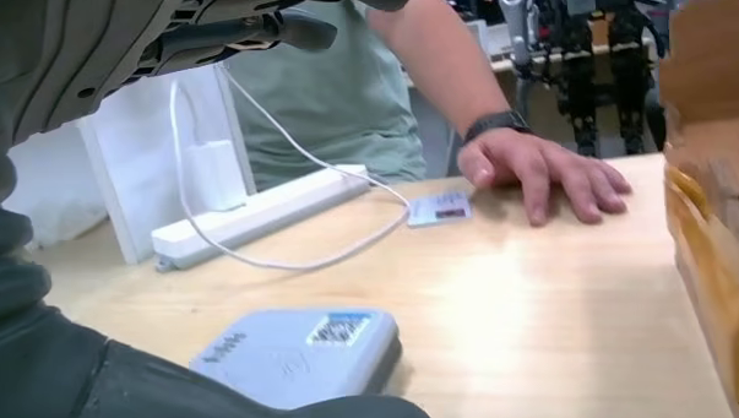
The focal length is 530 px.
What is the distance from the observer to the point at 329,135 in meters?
0.868

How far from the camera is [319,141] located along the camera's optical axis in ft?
2.843

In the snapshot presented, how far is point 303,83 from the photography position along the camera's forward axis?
0.838 m

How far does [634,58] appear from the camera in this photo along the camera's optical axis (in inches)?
81.18

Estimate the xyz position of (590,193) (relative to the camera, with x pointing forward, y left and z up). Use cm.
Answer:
(40.3, -17.1, 1.2)

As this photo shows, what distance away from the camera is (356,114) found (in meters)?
0.867

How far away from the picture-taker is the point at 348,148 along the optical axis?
2.852 feet

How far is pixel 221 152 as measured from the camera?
1.726 ft

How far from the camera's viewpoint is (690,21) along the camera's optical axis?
0.244 m

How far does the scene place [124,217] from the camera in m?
0.496
